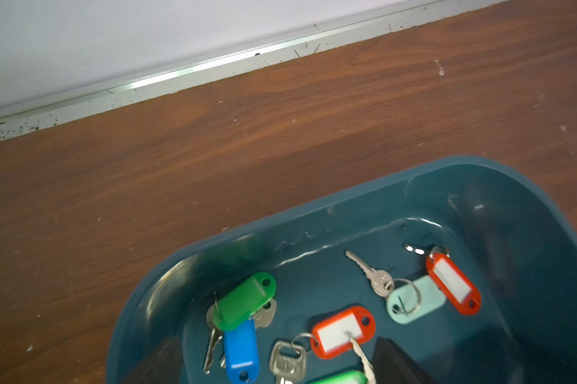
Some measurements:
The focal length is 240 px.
Query: How much does the wrist need to advance for the fingertips to be even with the green-tagged key at (244, 300)? Roughly is fine.
Result: 57 mm
Query: How much does the wrist need to advance for the fingertips to be even with the dark teal storage box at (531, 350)? Roughly is fine.
Result: 38 mm
Query: How much does the wrist need to advance for the fingertips to be even with the bare key at (287, 366)? Roughly is fine.
Result: 36 mm
Query: What's the lateral misalignment of the bare key at (287, 366) relative to the jaws? Roughly is fine.
Result: 10 mm to the right
